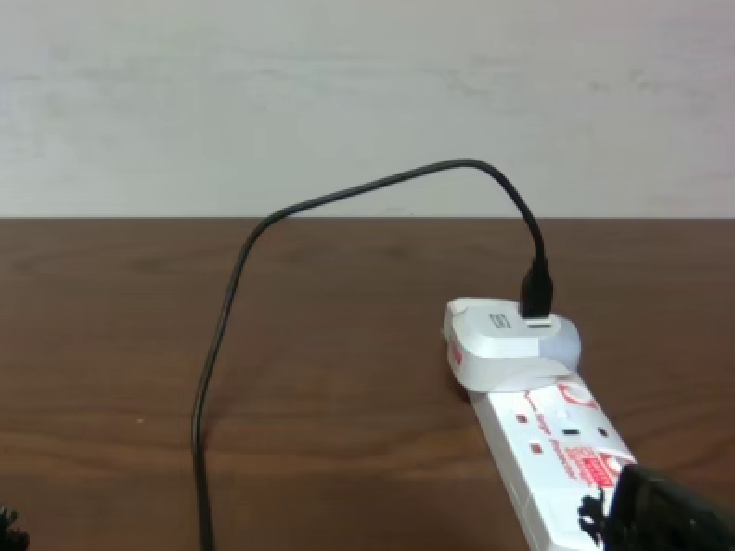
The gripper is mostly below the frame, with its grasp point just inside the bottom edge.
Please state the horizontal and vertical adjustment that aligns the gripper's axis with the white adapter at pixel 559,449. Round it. 13 cm to the right, 12 cm down
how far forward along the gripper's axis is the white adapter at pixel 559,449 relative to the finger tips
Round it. 17 cm
